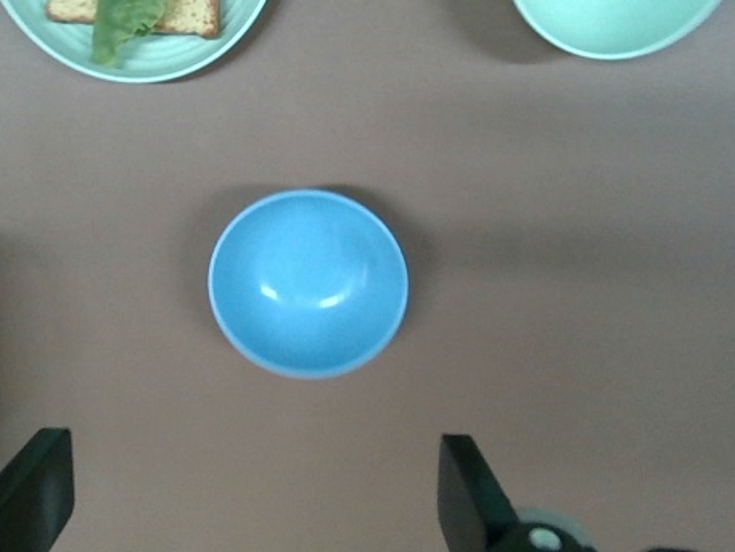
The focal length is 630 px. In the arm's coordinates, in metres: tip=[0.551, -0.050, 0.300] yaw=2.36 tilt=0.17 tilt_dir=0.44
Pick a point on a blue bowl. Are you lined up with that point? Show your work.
Blue bowl: pixel (307, 269)
Spot straight below the gripper: (305, 218)
Error right in the picture: about 0.001 m
Error up in the picture: about -0.042 m
Picture right, in the arm's axes = (cos(yaw), sin(yaw)) = (cos(2.36), sin(2.36)) = (-0.710, 0.704)
Picture up, in the arm's axes = (-sin(yaw), cos(yaw)) = (-0.704, -0.710)
Move = error right * picture right + error up * picture up = 0.001 * (-0.710, 0.704) + (-0.042) * (-0.704, -0.710) = (0.029, 0.031) m
Goal = tip + move = (0.551, -0.050) + (0.029, 0.031) = (0.580, -0.019) m
Distance to move = sqrt(0.029^2 + 0.031^2) = 0.042 m
Lined up (within 0.02 m)? 0.042 >= 0.02, so no
